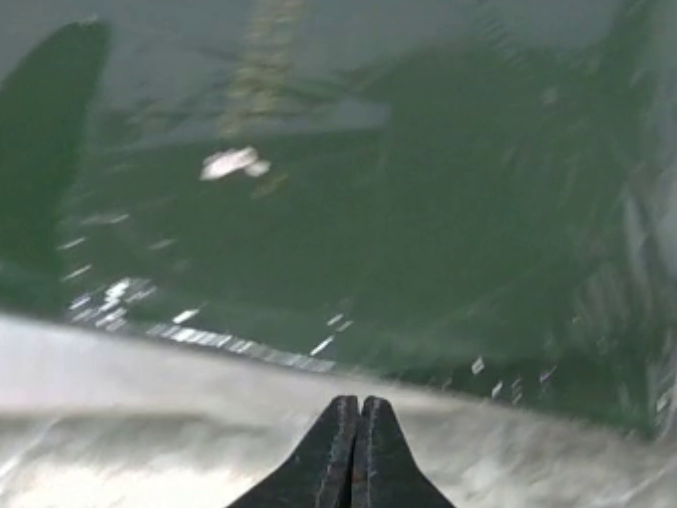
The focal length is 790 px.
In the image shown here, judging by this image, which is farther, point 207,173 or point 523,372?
point 207,173

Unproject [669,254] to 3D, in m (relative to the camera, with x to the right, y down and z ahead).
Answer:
(0.065, 0.000, 0.152)

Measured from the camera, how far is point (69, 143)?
19.2 centimetres

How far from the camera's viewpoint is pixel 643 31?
0.170m

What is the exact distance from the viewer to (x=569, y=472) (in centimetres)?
26.1

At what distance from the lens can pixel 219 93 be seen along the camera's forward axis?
18.7cm

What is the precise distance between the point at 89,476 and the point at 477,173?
210mm

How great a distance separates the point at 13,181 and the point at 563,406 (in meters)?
0.136

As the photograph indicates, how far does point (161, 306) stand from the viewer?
175 mm

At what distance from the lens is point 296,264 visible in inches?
6.67

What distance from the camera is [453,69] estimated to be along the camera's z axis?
0.579 ft

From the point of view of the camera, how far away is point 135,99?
192 millimetres

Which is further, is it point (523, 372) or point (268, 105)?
point (268, 105)

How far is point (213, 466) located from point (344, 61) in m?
0.171

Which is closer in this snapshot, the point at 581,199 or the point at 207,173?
the point at 581,199

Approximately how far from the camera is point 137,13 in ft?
0.659

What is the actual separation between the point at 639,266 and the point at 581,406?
1.20 inches

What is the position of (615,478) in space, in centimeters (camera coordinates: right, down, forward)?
(9.4, 7.6, 25.7)

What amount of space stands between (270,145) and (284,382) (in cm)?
7.8

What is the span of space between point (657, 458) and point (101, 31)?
21.4 centimetres

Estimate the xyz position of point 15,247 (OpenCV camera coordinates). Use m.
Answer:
(-0.074, -0.001, 0.187)

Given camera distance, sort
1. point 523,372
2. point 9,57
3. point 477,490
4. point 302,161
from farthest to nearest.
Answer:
point 477,490
point 9,57
point 302,161
point 523,372

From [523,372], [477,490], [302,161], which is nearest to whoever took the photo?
[523,372]
